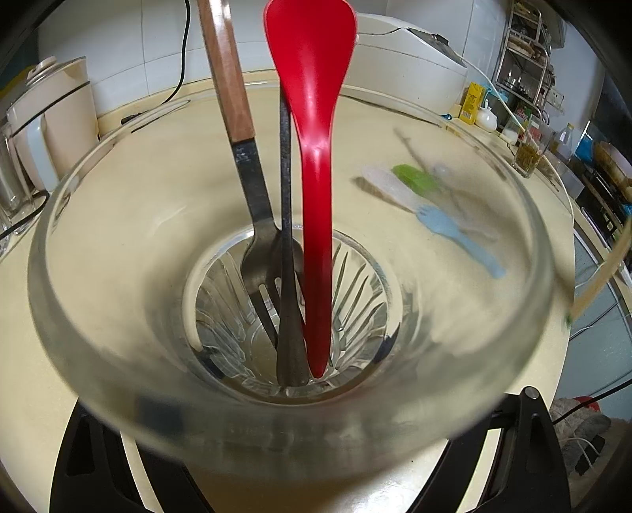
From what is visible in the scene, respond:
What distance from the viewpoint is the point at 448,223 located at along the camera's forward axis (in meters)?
0.189

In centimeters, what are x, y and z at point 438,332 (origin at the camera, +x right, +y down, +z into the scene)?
(7.7, 3.9, 12.8)

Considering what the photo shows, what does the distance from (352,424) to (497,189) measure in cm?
34.8

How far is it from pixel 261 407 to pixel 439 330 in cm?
10.9

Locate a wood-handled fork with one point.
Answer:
(244, 165)

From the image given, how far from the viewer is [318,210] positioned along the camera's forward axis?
0.206 ft

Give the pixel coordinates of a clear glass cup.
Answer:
(118,355)

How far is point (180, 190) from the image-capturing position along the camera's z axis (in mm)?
192

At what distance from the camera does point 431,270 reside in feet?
0.511

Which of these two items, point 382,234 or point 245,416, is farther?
point 382,234

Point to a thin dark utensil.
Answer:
(284,237)

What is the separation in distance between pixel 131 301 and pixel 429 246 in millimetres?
215

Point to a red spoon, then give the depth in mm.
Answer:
[316,197], 61 mm

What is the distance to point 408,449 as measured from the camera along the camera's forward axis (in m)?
0.086

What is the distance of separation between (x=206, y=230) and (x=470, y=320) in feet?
0.637

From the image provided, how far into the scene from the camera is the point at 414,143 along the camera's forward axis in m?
0.294

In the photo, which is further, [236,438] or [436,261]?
[436,261]

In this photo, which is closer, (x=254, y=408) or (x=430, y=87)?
(x=254, y=408)

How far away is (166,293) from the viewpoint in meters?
0.131

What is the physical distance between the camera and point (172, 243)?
153mm

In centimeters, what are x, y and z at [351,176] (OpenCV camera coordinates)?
(3.9, -8.7, 21.8)
